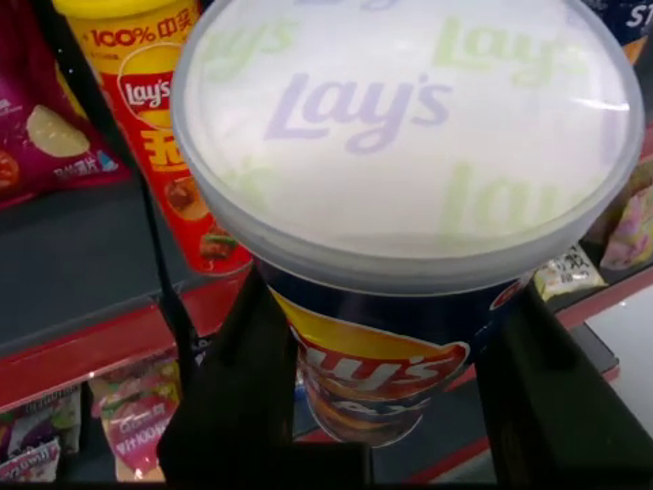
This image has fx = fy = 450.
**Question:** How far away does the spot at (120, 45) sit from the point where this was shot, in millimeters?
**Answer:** 232 millimeters

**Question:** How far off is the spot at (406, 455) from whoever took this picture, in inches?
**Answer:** 39.9 inches

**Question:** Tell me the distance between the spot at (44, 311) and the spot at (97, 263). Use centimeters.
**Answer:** 5.4 centimeters

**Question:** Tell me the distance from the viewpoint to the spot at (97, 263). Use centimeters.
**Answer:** 38.5 centimeters

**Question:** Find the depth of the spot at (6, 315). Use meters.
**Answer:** 0.356 meters

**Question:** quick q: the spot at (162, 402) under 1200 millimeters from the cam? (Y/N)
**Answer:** Y

